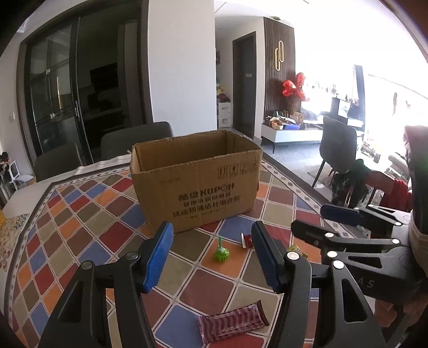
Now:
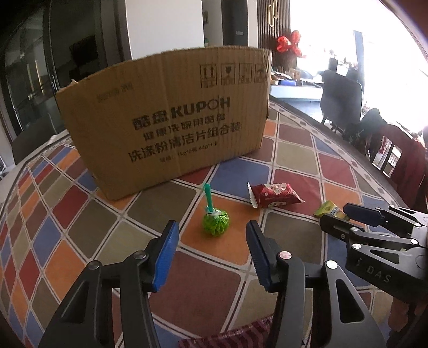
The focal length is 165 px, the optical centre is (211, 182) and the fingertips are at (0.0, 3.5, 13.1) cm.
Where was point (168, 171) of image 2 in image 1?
[194, 223]
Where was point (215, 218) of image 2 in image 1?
[222, 252]
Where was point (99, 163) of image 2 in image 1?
[154, 216]
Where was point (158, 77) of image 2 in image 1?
[195, 175]
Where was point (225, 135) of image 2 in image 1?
[230, 203]
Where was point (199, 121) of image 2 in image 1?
[215, 197]
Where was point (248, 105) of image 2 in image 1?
[245, 186]
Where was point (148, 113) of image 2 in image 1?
[188, 193]
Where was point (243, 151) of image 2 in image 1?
[240, 211]
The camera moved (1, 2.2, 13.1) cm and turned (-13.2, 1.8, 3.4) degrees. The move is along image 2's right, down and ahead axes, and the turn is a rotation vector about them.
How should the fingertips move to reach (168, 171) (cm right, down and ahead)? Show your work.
Match in image 1: (194, 223)
Lens distortion: small
Without the rotation = (194, 223) rotated by (13.2, -1.8, -3.4) degrees = (191, 185)
Parallax in x = 191 - 168 = 23 px
Pixels from centre = 191 - 211 = -20 px
Depth = (focal length * move right - pixels from centre * move ahead) / parallax = (165 * 1 - (-20) * 13.1) / 23 = (165 - (-262)) / 23 = 427 / 23 = 18.6 cm
Right of the camera: about -5.1 cm
Down from the camera: about -1.3 cm
Offset = (right, down, depth) - fingertips = (-5.1, -1.3, 18.6) - (0.0, 3.5, 13.1) = (-5.1, -4.8, 5.5) cm
Between the fingers? no
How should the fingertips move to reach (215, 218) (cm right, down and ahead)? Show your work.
Match in image 1: (222, 252)
Lens distortion: small
Without the rotation = (222, 252) rotated by (13.2, -1.8, -3.4) degrees = (219, 210)
Parallax in y = 210 - 218 = -8 px, too small to triangulate
Depth by eye: about 13.9 cm
Right of the camera: about 0.3 cm
Down from the camera: about 3.2 cm
Offset = (right, down, depth) - fingertips = (0.3, 3.2, 13.9) - (0.0, 3.5, 13.1) = (0.3, -0.3, 0.8) cm
Between the fingers? maybe
